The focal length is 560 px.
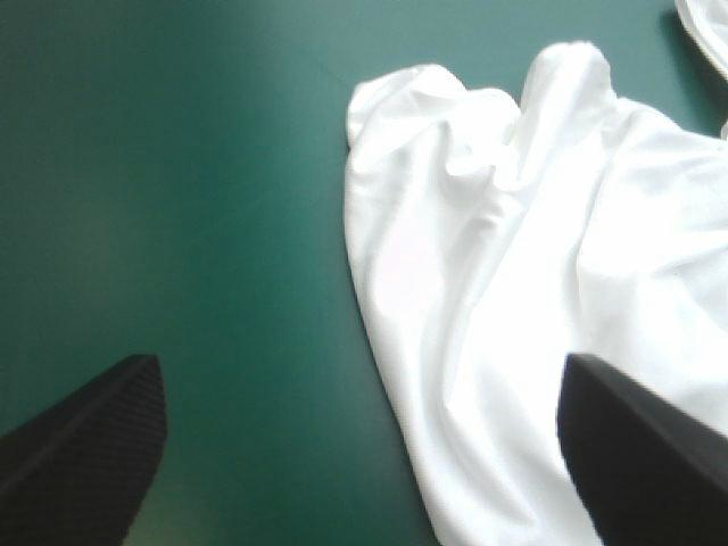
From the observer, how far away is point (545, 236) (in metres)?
0.341

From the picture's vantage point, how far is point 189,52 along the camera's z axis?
411mm

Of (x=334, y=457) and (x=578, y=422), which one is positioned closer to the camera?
(x=578, y=422)

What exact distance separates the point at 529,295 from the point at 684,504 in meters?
0.255

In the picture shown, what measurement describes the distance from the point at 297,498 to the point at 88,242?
19.7 cm

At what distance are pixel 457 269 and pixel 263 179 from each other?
137mm

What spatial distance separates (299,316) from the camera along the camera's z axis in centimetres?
32.4

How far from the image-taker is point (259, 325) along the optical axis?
0.323 m

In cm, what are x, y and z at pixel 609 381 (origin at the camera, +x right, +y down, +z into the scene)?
(4.5, 2.4, 10.1)

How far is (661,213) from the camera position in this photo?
344 millimetres

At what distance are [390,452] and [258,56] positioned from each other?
0.284 meters

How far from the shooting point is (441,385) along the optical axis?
29.3 centimetres

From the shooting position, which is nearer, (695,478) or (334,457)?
(695,478)

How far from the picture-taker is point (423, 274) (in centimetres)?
33.1

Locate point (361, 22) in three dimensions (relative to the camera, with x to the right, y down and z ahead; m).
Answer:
(0.001, -0.165, 0.419)

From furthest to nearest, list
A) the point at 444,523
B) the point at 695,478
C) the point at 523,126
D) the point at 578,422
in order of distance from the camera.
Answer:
the point at 523,126
the point at 444,523
the point at 578,422
the point at 695,478

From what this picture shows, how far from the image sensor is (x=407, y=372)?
30.0cm

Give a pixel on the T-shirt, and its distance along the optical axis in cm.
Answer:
(512, 228), 34.0 cm
